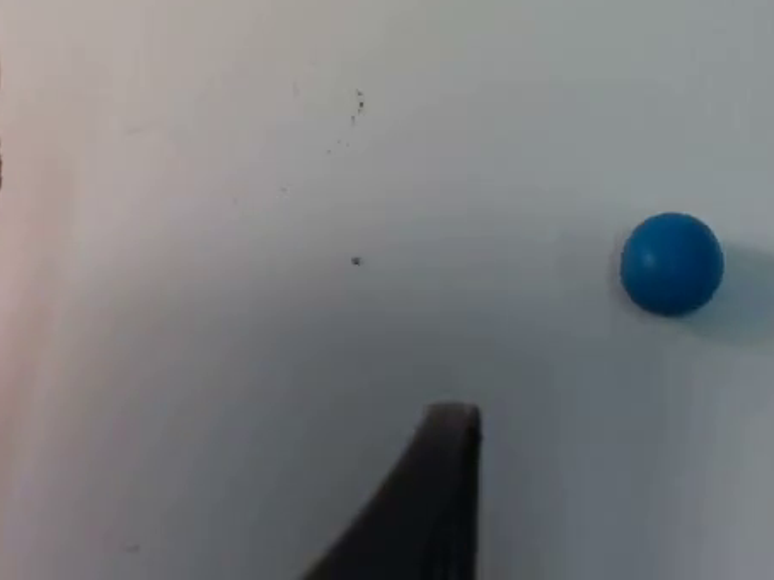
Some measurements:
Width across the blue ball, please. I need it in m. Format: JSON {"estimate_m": 0.042}
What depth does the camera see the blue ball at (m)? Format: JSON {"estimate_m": 0.422}
